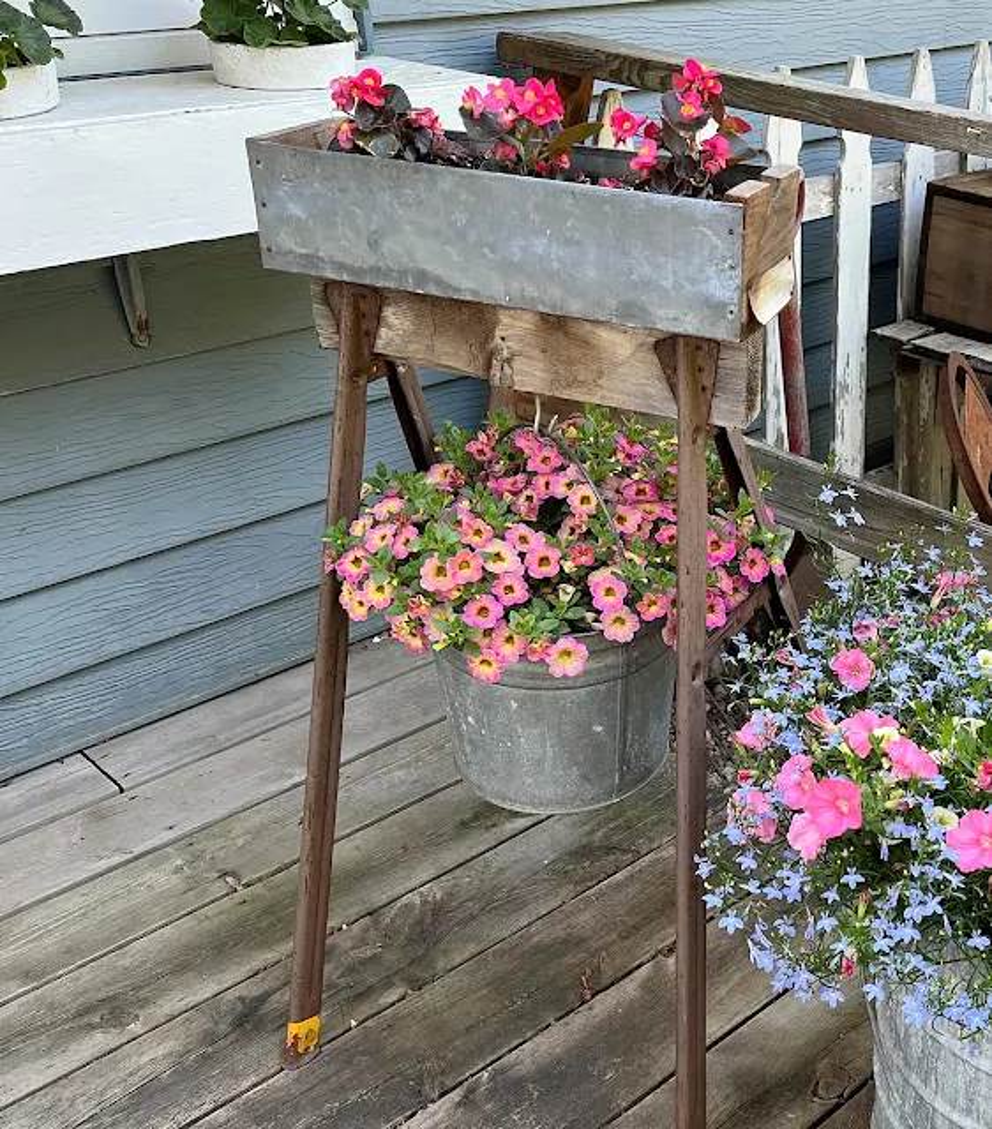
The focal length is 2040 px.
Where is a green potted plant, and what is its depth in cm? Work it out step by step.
Position in the image: (548, 598)
Edge pixels: (491, 422), (611, 800)
Apparent span = √((611 − 491)² + (800 − 422)²) = 397 px
True span ≈ 45.7 cm
Depth = focal length × true span / apparent span = 2040 × 45.7 / 397 = 234.8 cm
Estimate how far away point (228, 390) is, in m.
2.85
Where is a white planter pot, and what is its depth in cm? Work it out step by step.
Position in the image: (285, 62)
Edge pixels: (214, 73), (355, 50)
Apparent span = √((355 − 214)² + (73 − 50)²) = 143 px
True span ≈ 17.1 cm
Depth = focal length × true span / apparent span = 2040 × 17.1 / 143 = 243.9 cm
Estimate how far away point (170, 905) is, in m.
2.54
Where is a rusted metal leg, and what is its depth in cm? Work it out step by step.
Position in the image: (329, 683)
Edge pixels: (297, 1064), (360, 291)
Apparent span = √((360 − 297)² + (1064 − 291)²) = 776 px
True span ≈ 83.6 cm
Depth = focal length × true span / apparent span = 2040 × 83.6 / 776 = 219.8 cm
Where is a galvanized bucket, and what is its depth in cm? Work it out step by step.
Position in the image: (563, 725)
Edge pixels: (454, 747), (671, 706)
Apparent span = √((671 − 454)² + (747 − 706)²) = 221 px
True span ≈ 26.3 cm
Depth = focal length × true span / apparent span = 2040 × 26.3 / 221 = 242.8 cm
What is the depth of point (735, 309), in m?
1.85
